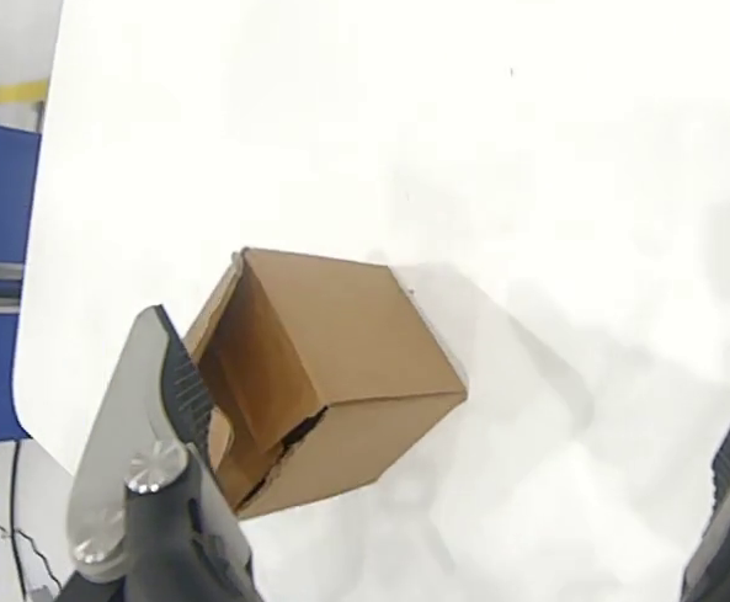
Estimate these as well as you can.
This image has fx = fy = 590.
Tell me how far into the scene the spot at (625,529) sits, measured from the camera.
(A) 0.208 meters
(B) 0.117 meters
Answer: A
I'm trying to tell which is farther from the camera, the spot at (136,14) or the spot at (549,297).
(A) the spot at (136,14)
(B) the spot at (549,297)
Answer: A
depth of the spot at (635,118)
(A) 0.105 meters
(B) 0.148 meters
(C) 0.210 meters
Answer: C
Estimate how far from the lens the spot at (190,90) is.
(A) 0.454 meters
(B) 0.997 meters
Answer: A
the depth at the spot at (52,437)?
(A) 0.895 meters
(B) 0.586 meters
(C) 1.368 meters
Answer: B
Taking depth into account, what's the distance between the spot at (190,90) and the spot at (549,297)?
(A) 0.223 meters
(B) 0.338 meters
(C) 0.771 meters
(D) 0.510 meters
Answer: B
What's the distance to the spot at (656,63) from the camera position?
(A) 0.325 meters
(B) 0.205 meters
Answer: B
